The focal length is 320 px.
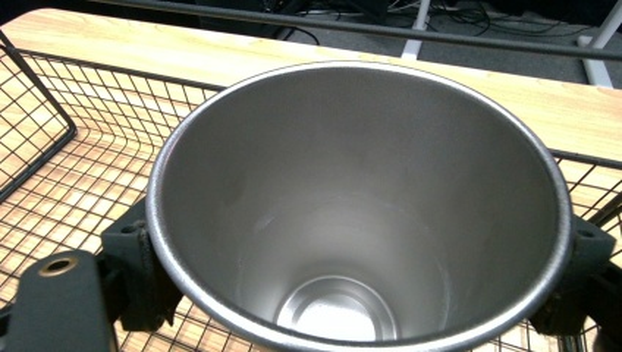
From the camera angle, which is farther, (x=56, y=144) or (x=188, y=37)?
(x=188, y=37)

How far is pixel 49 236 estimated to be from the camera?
0.206 metres

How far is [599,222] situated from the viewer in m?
0.155

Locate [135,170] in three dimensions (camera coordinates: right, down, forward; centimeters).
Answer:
(-13.1, -0.4, 23.9)

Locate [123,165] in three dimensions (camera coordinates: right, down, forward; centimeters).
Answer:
(-14.3, -0.8, 24.3)

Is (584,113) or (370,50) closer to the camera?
(584,113)

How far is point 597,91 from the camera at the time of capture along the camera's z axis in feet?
0.897

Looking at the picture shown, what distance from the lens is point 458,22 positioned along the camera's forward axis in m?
1.579

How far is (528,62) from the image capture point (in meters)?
1.346

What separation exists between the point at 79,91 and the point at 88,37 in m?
0.114

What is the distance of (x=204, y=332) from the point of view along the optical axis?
6.52 inches

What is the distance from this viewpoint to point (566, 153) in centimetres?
13.7

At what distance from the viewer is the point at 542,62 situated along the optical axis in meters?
1.343

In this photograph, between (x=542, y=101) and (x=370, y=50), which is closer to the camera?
(x=542, y=101)

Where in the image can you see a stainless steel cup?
(352, 182)

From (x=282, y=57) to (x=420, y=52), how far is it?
128.9 centimetres

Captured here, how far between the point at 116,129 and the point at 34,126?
7.7 cm

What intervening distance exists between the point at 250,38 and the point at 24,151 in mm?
234
